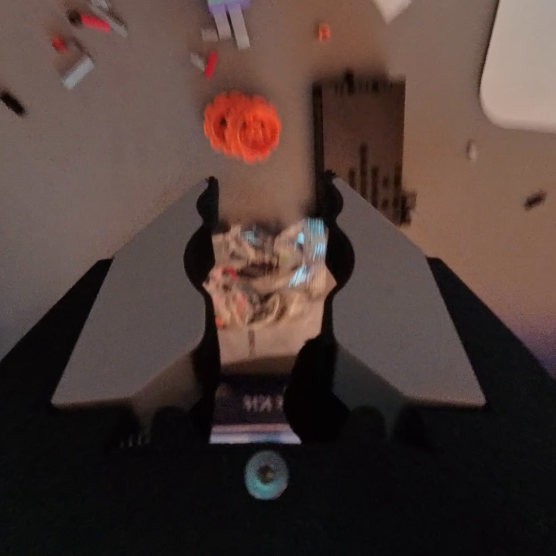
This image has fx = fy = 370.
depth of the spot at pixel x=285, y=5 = 8.5 in
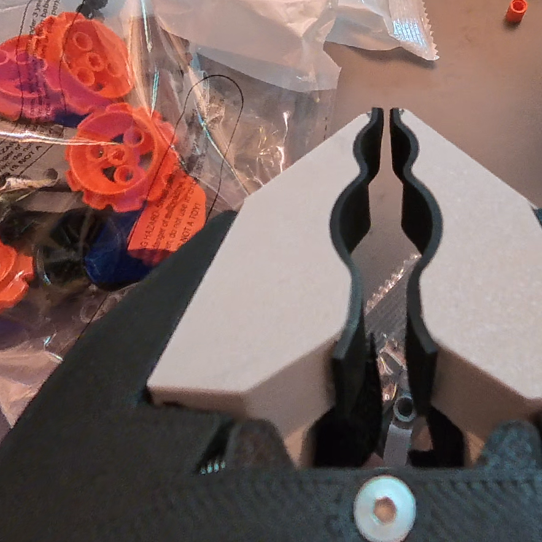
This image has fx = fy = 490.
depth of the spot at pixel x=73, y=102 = 7.5 in
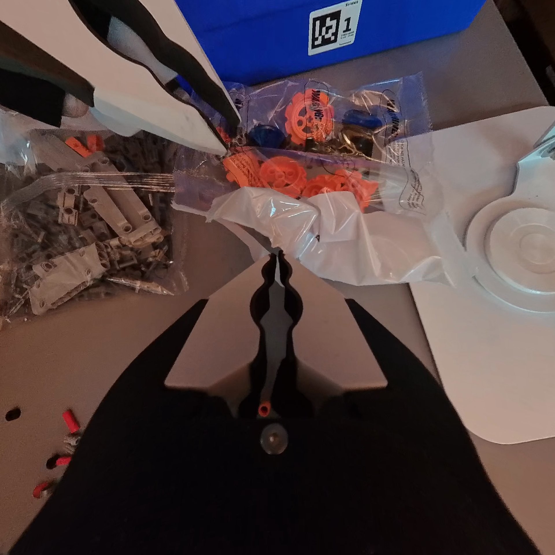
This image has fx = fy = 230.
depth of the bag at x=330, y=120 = 6.9 in
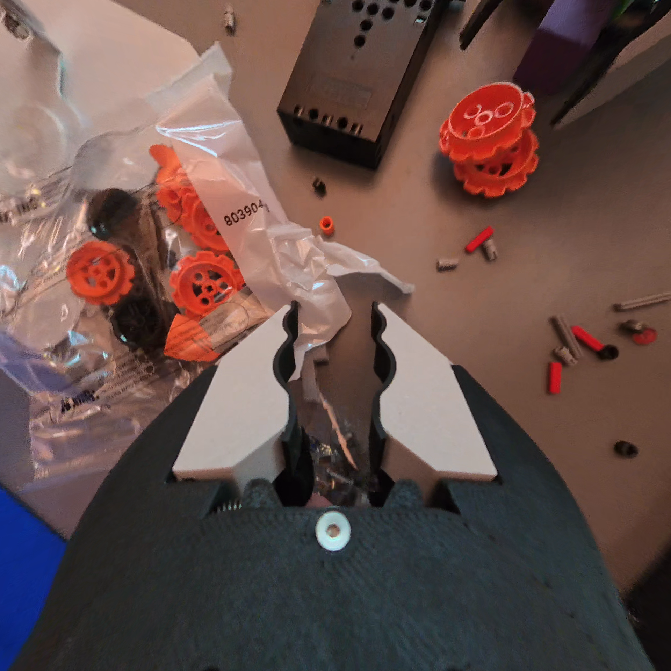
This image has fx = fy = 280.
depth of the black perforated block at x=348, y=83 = 5.5 in
